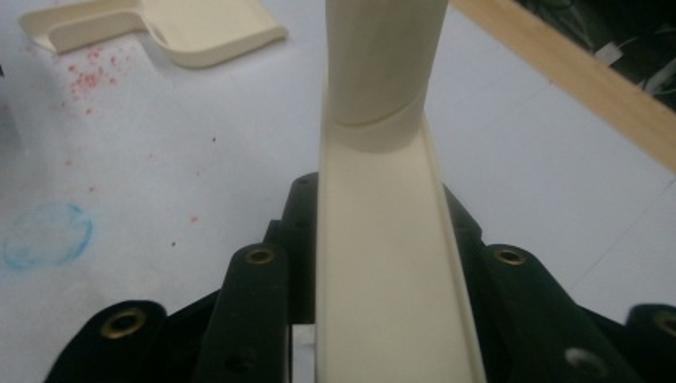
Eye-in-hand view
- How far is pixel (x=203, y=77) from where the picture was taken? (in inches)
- Roughly 11.0 inches from the viewpoint.
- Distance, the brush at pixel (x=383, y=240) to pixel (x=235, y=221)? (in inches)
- The distance is about 6.4 inches.
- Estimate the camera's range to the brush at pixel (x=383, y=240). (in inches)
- I'd say 3.1 inches.
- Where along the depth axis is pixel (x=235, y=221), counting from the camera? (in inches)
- 8.8 inches, roughly.
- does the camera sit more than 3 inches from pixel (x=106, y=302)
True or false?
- True
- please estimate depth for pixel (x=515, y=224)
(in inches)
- Its depth is about 9.4 inches.
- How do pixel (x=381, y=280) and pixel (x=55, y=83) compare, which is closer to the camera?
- Pixel (x=381, y=280).
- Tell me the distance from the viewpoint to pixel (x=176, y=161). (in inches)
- That's 9.5 inches.
